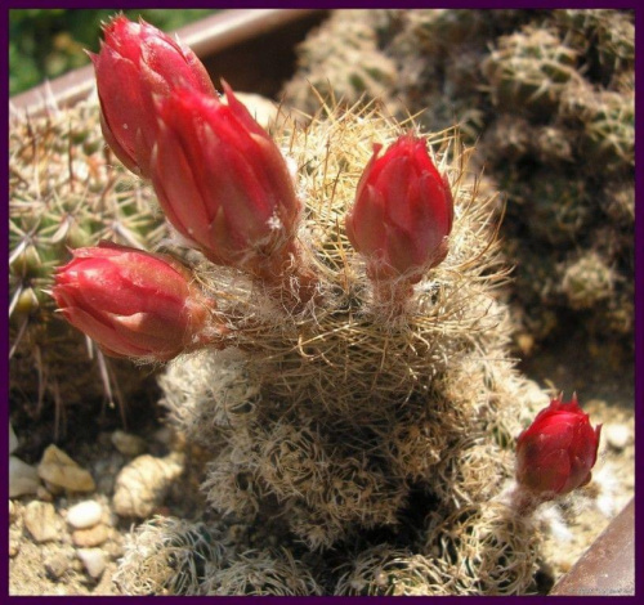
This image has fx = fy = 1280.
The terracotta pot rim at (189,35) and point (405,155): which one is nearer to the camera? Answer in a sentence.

Of the terracotta pot rim at (189,35) and point (405,155), the shallower in depth is point (405,155).

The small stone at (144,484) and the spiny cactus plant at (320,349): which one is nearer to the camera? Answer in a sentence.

Of the small stone at (144,484) and the spiny cactus plant at (320,349), the shallower in depth is the spiny cactus plant.

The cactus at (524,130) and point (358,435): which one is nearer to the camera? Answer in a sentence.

Of the cactus at (524,130) and point (358,435), the shallower in depth is point (358,435).

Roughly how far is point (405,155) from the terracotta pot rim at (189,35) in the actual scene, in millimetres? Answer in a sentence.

Measured in 3D, the distance from point (405,155) to the terracotta pot rim at (189,35) is 131 millimetres.

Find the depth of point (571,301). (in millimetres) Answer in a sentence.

The camera is separated from point (571,301) by 263 millimetres.

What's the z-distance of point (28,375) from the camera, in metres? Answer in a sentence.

Relative to the camera, point (28,375) sits at a depth of 0.248 metres.

